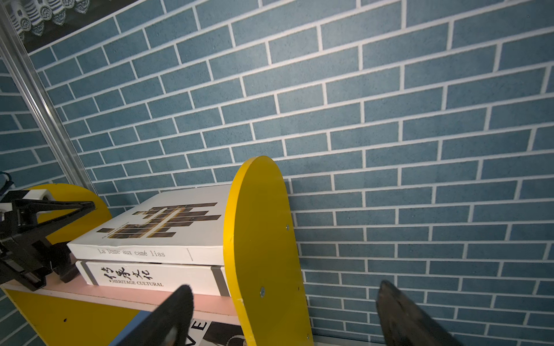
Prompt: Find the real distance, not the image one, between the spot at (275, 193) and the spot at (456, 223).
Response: 14.7 inches

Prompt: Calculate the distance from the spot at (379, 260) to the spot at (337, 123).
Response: 12.3 inches

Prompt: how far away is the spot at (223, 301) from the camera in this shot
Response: 8.9 inches

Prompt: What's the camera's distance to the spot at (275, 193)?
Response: 11.9 inches

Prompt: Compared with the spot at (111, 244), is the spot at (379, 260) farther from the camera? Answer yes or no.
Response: yes

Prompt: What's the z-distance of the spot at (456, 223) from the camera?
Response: 15.3 inches

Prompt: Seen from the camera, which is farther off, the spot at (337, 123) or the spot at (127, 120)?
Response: the spot at (127, 120)

